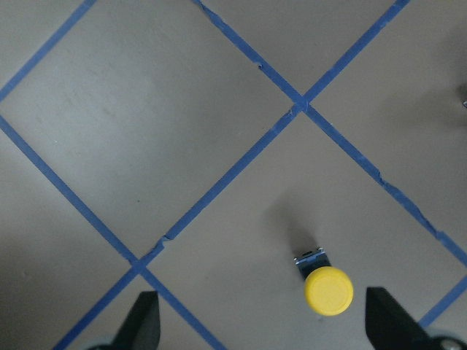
Operator: How far to the side of the end effector does the yellow cap near (328, 291) lie? Reply in plain English.
Robot: The lateral move that lines the hand up with the yellow cap near (328, 291) is 6.1 centimeters to the right.
Operator: How much does the wrist need to advance for the fingertips to be even with the yellow cap near (328, 291)? Reply in plain English.
Robot: Along where the gripper points, the separation between its tips and the yellow cap near (328, 291) is 10.3 centimeters.
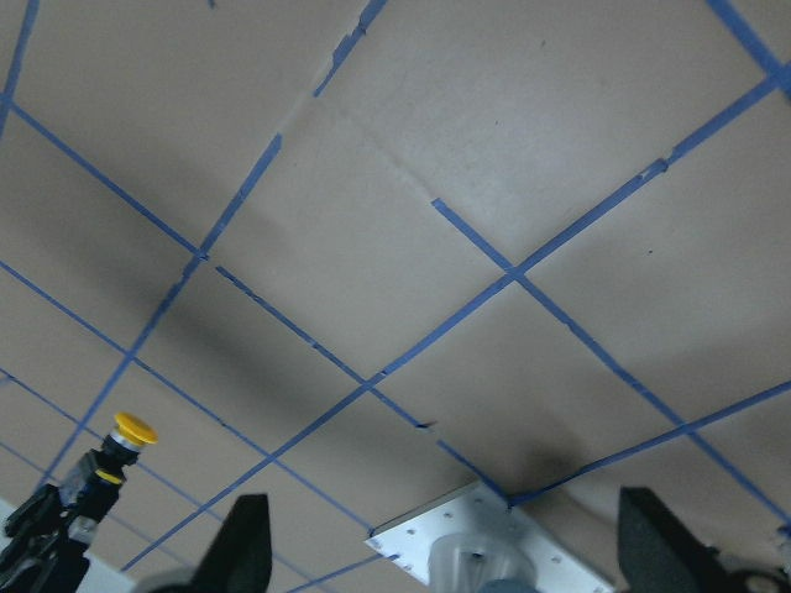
Operator: How far to the side of the end effector does the button near (134, 433) lie? Reply in plain English.
Robot: The lateral move that lines the hand up with the button near (134, 433) is 24.7 centimeters to the left.
Operator: How much does the wrist need to advance for the fingertips to be even with the button near (134, 433)? Reply in plain English.
Robot: Along where the gripper points, the separation between its tips and the button near (134, 433) is 34.0 centimeters.
